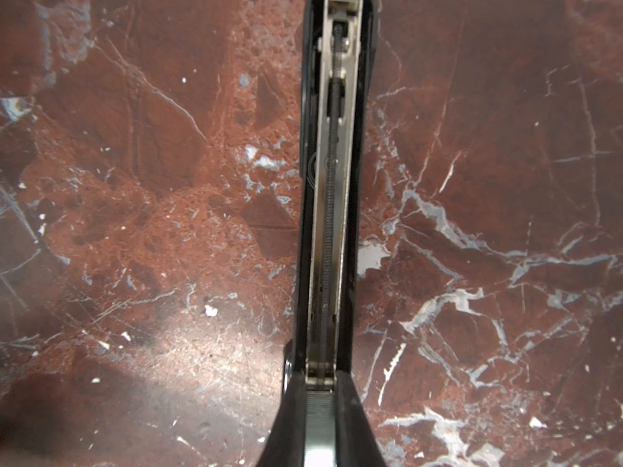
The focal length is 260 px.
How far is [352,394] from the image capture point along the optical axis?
0.080 meters

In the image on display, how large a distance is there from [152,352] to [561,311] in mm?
202

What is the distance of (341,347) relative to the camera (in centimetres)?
11.5

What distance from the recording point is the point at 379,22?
0.121m

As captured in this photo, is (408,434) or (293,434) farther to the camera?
(408,434)

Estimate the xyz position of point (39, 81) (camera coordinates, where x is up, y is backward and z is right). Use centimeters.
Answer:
(6.5, -12.3, -12.3)

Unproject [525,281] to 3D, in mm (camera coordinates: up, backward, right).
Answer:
(-22, -127, 106)

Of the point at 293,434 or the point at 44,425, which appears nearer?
the point at 293,434

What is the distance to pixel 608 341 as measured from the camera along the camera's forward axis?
0.422ft

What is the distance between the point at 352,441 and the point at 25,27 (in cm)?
20.1

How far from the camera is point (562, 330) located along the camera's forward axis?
128 mm

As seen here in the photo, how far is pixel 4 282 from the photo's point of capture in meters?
0.127

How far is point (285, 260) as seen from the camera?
12.7 cm

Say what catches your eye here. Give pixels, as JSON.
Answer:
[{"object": "staples", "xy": [319, 413]}]

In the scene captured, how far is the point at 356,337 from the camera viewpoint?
12.8 centimetres

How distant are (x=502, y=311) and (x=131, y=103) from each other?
200 millimetres

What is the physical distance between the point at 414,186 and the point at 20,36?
19.0 cm
